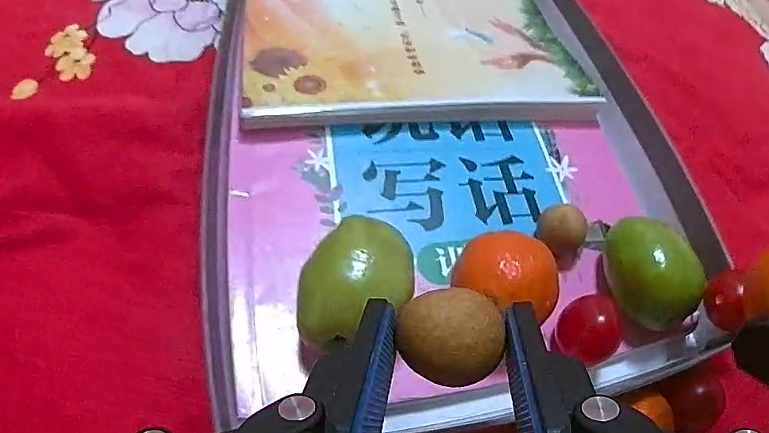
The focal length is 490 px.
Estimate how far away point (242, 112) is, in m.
0.208
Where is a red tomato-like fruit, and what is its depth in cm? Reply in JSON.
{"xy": [590, 331], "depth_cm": 17.9}
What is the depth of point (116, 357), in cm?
14.6
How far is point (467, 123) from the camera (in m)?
0.258
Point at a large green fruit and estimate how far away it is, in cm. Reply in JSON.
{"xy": [360, 260], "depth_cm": 15.7}
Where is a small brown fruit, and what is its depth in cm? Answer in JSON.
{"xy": [448, 334], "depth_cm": 10.8}
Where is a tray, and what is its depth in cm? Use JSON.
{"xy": [276, 187], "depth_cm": 20.6}
